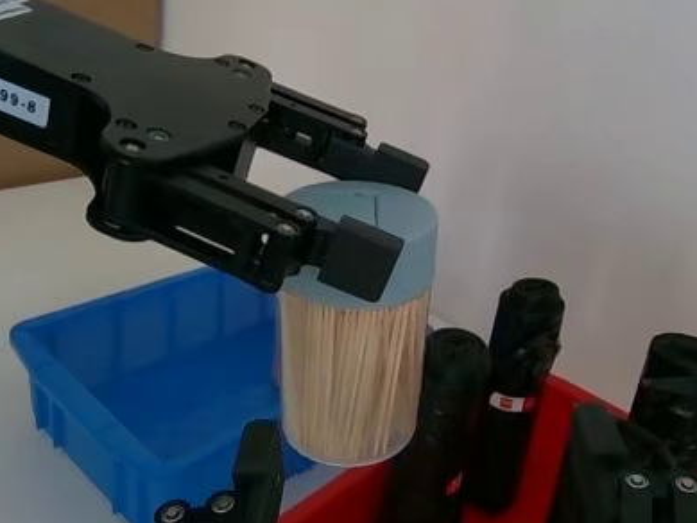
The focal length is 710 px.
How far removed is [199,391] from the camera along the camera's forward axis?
553 mm

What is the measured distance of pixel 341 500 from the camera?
382 mm

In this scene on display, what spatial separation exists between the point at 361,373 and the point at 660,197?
377 millimetres

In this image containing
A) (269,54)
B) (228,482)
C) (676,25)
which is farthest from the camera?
(269,54)

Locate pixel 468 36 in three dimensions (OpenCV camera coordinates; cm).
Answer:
(10.2, -19.1, 58.1)

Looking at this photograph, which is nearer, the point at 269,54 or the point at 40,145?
the point at 40,145

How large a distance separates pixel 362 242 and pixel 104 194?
66 mm

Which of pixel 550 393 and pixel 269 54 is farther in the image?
pixel 269 54

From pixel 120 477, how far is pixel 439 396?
0.20 meters

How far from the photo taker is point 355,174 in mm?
243

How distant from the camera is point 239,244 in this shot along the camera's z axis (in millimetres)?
175

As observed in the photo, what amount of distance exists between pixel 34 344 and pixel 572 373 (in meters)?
0.41

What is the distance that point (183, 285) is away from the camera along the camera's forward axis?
554mm

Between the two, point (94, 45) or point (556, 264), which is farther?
point (556, 264)

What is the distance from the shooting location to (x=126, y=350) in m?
0.54

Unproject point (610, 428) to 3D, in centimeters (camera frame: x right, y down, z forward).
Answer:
(5.6, 3.6, 14.9)

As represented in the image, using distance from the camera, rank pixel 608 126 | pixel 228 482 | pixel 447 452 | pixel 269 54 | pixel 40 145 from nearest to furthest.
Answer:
1. pixel 40 145
2. pixel 447 452
3. pixel 228 482
4. pixel 608 126
5. pixel 269 54

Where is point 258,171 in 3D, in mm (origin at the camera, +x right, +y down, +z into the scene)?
(-102, -106, 824)

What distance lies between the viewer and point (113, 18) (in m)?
0.84

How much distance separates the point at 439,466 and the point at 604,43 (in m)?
0.33

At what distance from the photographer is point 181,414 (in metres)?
0.53

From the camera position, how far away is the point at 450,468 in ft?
1.16

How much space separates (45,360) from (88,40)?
287 mm
